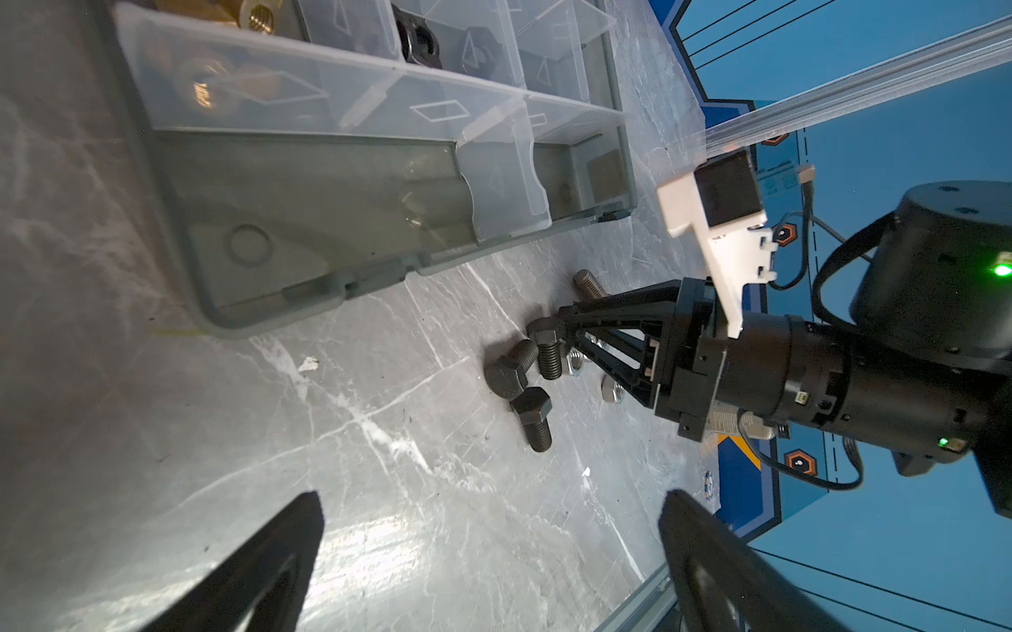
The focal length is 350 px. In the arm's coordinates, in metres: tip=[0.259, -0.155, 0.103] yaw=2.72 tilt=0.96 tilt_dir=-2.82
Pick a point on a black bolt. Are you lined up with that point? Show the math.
Black bolt: pixel (507, 372)
Spot straight below the gripper: (336, 451)
Offset right in the image: about 0.092 m
Offset up in the image: about 0.030 m
Image right, in the arm's axes = (cos(yaw), sin(yaw)) = (cos(2.72), sin(2.72)) = (-0.912, 0.409)
Image up, in the arm's axes = (-sin(yaw), cos(yaw)) = (-0.409, -0.912)
Move = offset right * image right + offset up * image up = 0.092 * (-0.912, 0.409) + 0.030 * (-0.409, -0.912) = (-0.096, 0.010) m
Target = tip + move = (0.259, -0.155) + (-0.096, 0.010) = (0.163, -0.145) m
Length of the move = sqrt((-0.096)^2 + 0.010^2) = 0.097 m
Lined up (within 0.02 m)? 0.097 >= 0.02, so no
